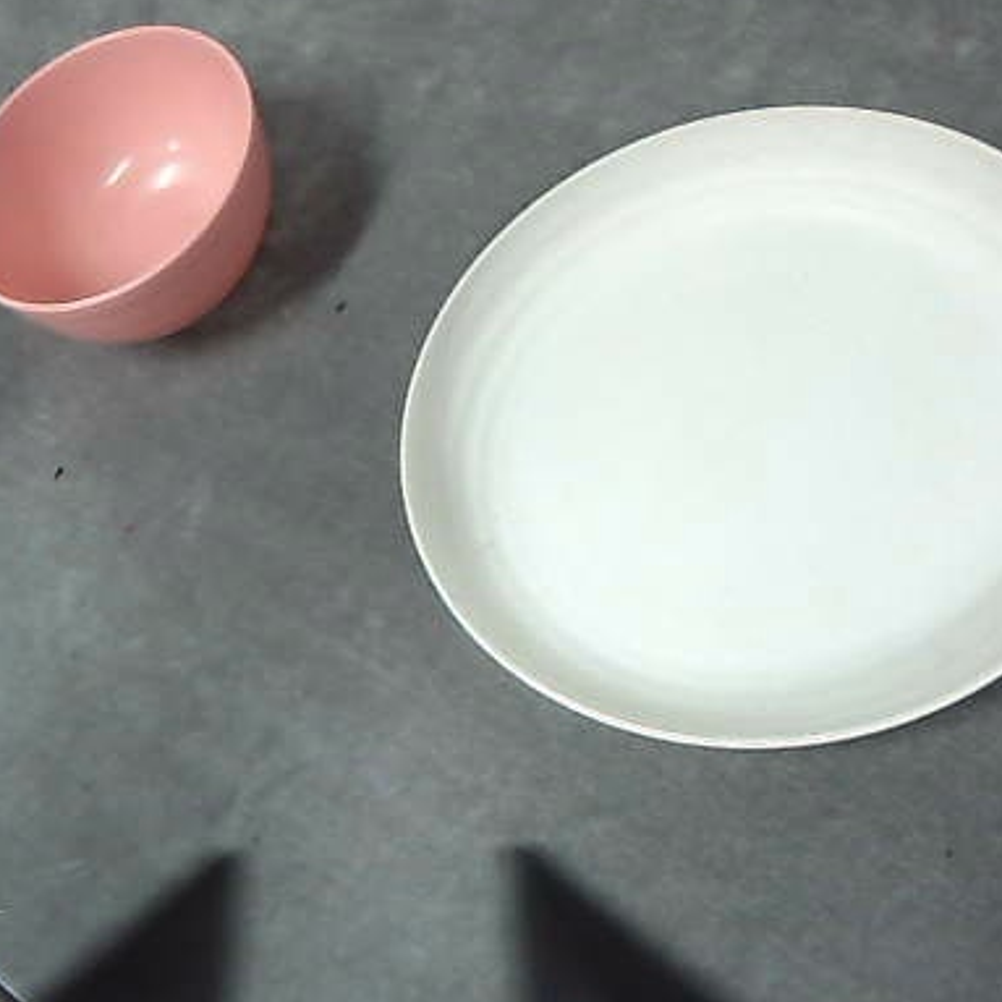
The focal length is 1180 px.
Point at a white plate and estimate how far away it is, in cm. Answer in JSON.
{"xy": [786, 409], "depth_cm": 35.0}
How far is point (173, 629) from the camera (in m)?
0.400
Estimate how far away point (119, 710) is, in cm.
39.6
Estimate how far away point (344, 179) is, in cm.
44.8
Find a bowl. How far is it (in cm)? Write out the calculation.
Pixel: (113, 194)
Opposite edges: (49, 328), (198, 31)
Size in the image = √((198 − 49)² + (328 − 31)²) = 332 px
Physical size ≈ 12.0 cm
Distance from the camera = focal length × physical size / size in the image = 1180 × 12.0 / 332 = 42.7 cm
